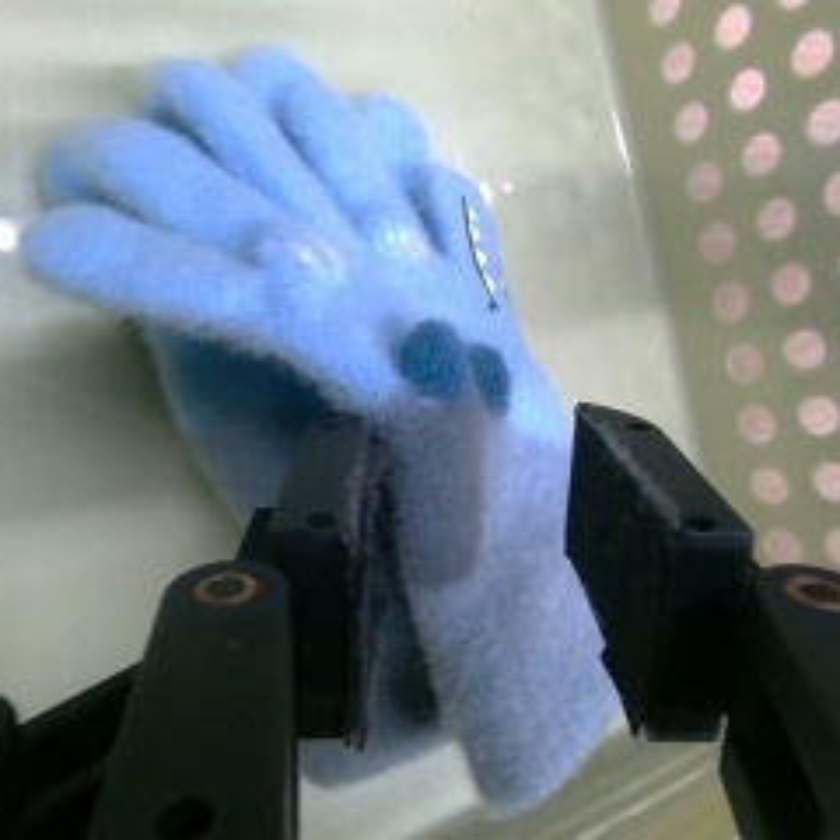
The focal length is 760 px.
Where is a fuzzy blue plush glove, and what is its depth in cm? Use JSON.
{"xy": [264, 222], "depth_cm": 11.4}
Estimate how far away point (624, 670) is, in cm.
8.4
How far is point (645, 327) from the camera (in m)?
0.20
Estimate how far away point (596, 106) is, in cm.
19.9
